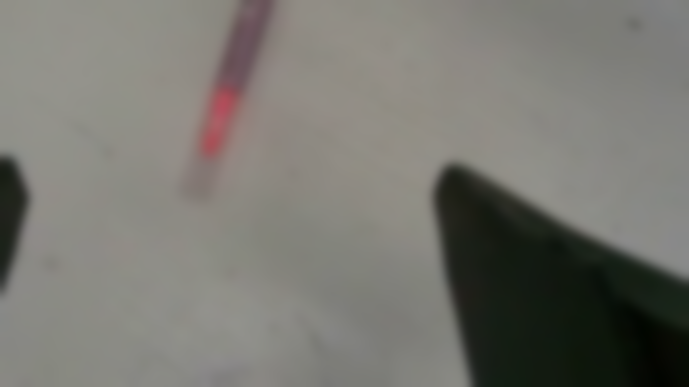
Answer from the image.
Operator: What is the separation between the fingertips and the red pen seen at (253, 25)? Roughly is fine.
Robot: 134 millimeters
